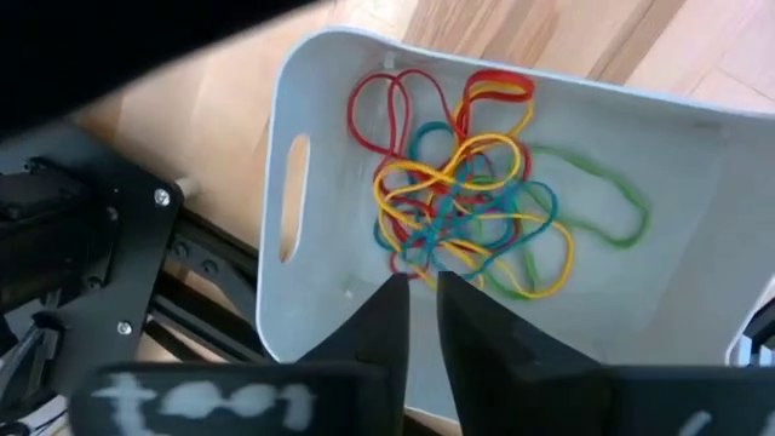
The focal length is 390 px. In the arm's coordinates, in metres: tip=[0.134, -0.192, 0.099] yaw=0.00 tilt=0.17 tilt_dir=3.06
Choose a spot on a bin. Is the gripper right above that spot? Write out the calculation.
Bin: pixel (678, 242)
Spot straight below the gripper: (443, 196)
Gap right in the picture ≈ 0.115 m
Gap up in the picture ≈ -0.020 m
Picture right, in the arm's axes = (cos(yaw), sin(yaw)) = (cos(0.00), sin(0.00)) = (1.000, 0.000)
Picture up, in the arm's axes = (-sin(yaw), cos(yaw)) = (0.000, 1.000)
Move = gap right * picture right + gap up * picture up = 0.115 * (1.000, 0.000) + (-0.020) * (0.000, 1.000) = (0.115, -0.020) m
Goal = tip + move = (0.134, -0.192) + (0.115, -0.020) = (0.249, -0.212) m
Length of the move = sqrt(0.115^2 + (-0.020)^2) = 0.117 m
Lined up (within 0.02 m)? 0.117 >= 0.02, so no
